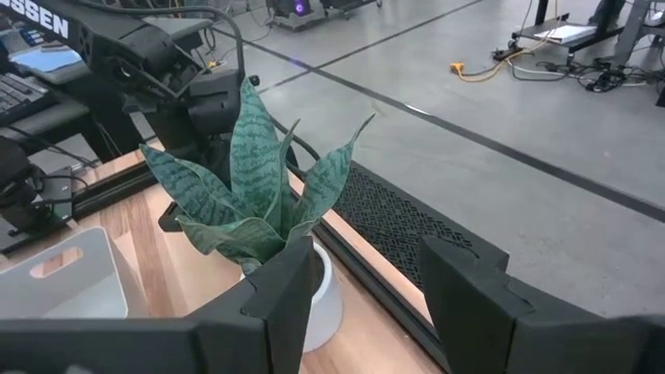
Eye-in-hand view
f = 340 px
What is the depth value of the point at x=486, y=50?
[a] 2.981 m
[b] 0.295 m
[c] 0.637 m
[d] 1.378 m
a
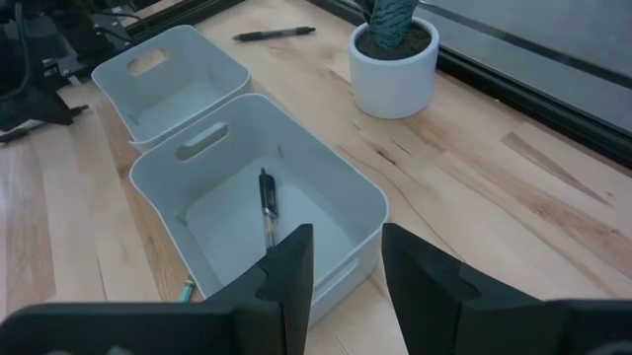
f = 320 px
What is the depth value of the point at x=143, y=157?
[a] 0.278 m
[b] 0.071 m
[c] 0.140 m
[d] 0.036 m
a
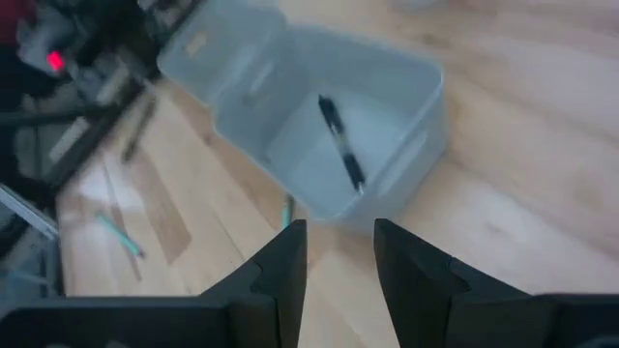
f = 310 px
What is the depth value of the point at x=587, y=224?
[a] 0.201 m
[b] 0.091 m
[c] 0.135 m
a
